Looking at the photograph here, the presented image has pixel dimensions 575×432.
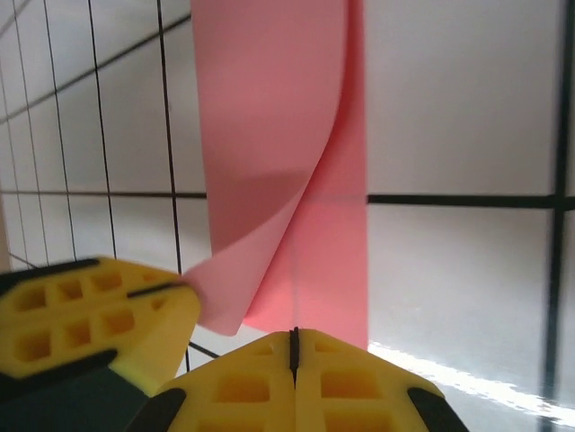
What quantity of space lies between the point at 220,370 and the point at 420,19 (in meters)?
0.122

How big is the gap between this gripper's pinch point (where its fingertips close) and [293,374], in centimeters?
2.6

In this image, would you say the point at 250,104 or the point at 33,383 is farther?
the point at 250,104

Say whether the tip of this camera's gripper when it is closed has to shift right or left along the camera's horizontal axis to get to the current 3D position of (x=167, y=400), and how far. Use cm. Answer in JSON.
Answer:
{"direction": "left", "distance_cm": 2.3}

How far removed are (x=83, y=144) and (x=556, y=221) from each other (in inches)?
13.65

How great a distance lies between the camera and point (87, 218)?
33.2cm

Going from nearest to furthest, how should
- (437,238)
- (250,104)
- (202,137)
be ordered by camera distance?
(437,238), (250,104), (202,137)

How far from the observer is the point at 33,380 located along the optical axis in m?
0.098

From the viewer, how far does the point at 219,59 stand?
0.607ft

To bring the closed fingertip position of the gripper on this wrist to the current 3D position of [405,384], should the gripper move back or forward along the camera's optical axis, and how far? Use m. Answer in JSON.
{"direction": "back", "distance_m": 0.029}

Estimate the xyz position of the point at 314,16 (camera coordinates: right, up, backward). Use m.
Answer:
(0.011, 0.083, -0.144)

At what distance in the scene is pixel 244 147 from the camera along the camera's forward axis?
0.593 feet

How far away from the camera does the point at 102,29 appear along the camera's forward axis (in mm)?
266

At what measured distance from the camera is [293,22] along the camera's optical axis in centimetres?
15.2

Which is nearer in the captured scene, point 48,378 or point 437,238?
point 48,378

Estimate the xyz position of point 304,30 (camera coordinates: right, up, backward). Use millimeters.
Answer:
(7, 80, -148)

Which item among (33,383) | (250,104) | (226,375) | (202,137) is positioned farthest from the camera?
(202,137)

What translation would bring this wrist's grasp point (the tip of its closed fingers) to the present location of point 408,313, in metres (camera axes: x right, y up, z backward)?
(0.044, -0.001, -0.041)

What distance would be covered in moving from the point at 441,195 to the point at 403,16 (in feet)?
0.206

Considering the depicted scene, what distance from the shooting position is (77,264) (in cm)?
13.4

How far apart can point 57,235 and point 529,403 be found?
0.445 meters

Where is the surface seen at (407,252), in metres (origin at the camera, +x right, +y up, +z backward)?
(0.044, -0.012, -0.131)

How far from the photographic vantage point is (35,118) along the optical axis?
1.309ft

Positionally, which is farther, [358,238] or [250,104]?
[250,104]

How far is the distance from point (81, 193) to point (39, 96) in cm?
13.5

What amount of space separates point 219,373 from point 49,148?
409 mm

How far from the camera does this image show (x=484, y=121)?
0.109 m
